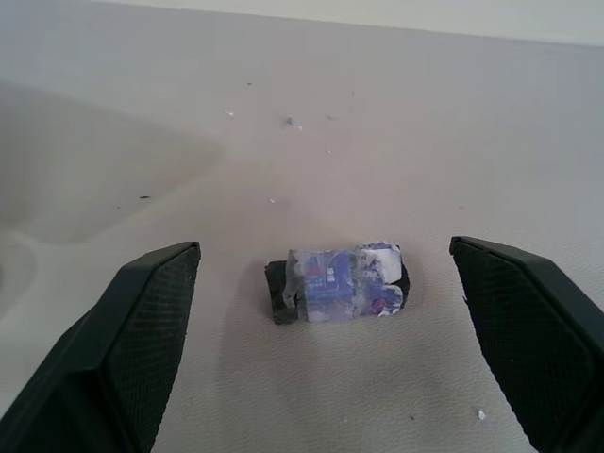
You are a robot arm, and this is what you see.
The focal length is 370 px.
| the small eraser near 339,282 distance from viewpoint | 10.2 centimetres |
| depth of the point at 277,392 | 10.0 centimetres |
| estimated depth of the point at 299,362 | 10.5 centimetres |
